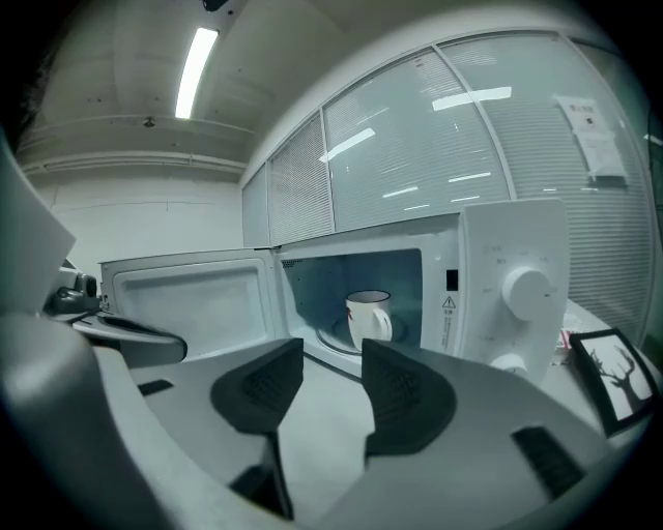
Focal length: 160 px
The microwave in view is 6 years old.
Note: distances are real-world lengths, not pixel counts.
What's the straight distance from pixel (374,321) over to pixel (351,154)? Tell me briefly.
About 113.7 cm apart.

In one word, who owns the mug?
Unknown; the photo can't tell me that.

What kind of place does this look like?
It looks like an indoor room, perhaps an office or lab, with glass panels and blinds along one side.

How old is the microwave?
The microwave is 6 years old.

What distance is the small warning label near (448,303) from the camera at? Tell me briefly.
14.0 cm, roughly.

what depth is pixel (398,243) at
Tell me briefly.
About 17.3 cm from the camera.

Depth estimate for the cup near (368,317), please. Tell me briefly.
I'd estimate 22.5 cm.

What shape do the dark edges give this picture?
Rounded, like a fisheye view

